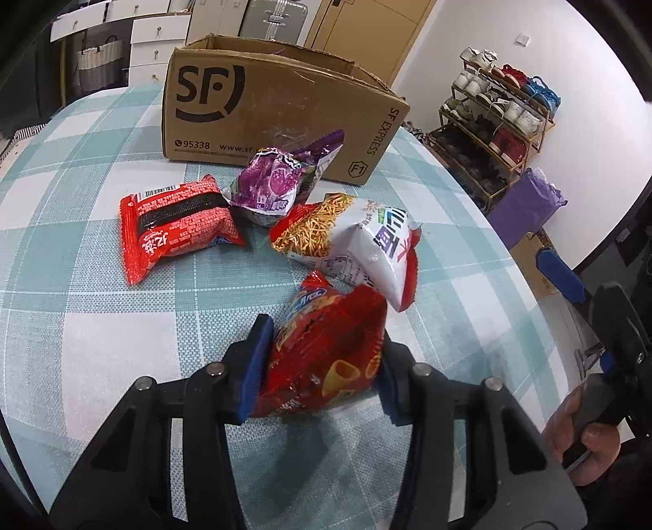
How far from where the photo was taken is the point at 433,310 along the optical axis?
0.18 meters

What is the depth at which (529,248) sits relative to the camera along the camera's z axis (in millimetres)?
927

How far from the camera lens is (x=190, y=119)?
0.502 ft

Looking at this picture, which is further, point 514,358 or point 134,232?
point 514,358

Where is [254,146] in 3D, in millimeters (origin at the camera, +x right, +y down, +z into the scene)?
(-53, -90, 187)

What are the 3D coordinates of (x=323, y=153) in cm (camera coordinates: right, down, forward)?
(0.3, -6.3, 14.6)

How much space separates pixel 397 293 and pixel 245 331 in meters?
0.08

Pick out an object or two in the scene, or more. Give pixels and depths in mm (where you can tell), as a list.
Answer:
- tabletop (81, 326)
- red corn-snack bag (326, 351): 83 mm
- white noodle-snack bag (358, 241): 131 mm

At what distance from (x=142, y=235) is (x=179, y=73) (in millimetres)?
117

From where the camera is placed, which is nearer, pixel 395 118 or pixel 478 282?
pixel 395 118

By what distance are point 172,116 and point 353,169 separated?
167 millimetres

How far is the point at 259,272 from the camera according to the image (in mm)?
150

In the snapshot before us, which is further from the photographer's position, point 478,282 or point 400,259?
point 478,282

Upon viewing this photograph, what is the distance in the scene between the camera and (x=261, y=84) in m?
0.14

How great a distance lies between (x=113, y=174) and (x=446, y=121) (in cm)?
193.9

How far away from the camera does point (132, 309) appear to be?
4.17 inches

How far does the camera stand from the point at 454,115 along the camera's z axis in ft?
4.05

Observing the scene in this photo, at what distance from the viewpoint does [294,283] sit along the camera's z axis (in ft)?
0.50
